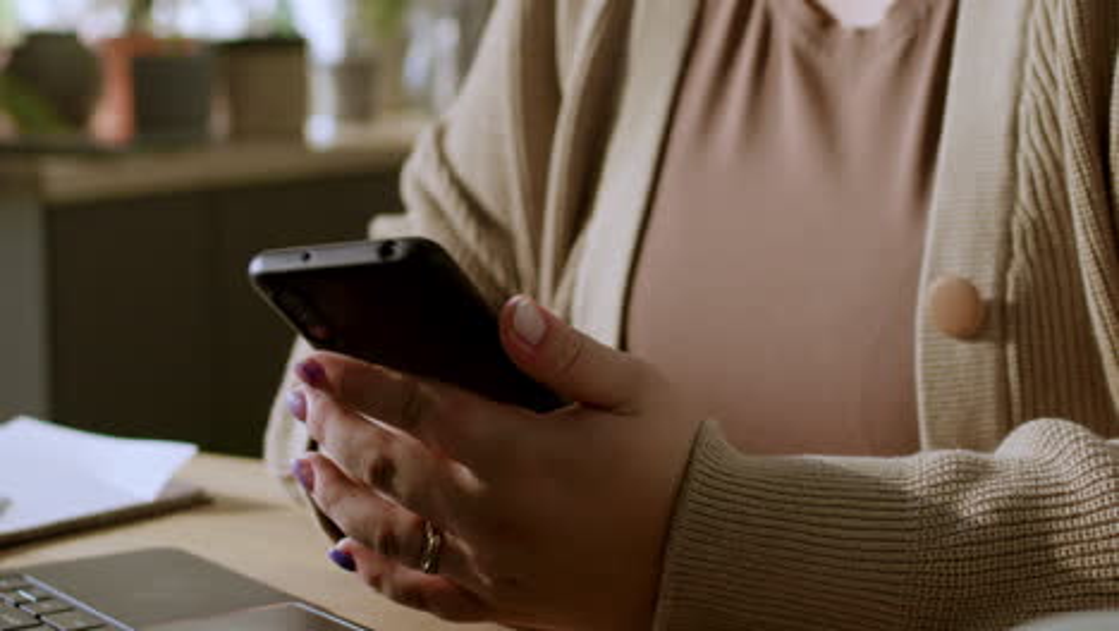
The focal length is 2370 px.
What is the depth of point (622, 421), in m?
0.862
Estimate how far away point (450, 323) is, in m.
0.867
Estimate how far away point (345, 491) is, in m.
0.926
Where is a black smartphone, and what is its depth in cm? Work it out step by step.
Pixel: (398, 314)
Opposite edges: (259, 254), (563, 402)
Span in pixels = √((563 - 259)² + (402 - 254)²) = 338 px
Real span ≈ 12.5 cm
Depth = focal length × real span / span in pixels = 2370 × 12.5 / 338 = 87.6 cm
